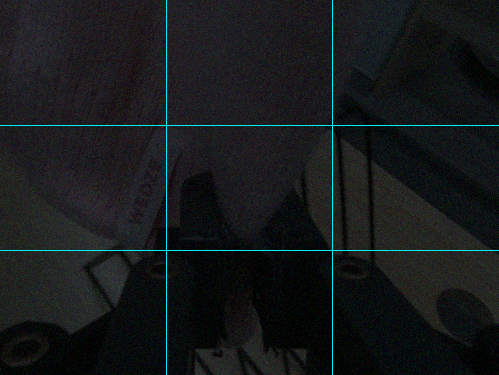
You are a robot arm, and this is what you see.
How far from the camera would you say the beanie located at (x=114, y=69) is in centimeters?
Close to 12.4 centimetres.

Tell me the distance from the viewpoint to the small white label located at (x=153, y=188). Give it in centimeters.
Looks like 13.1 centimetres.

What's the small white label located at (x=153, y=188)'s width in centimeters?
Best guess: 1.2 centimetres.

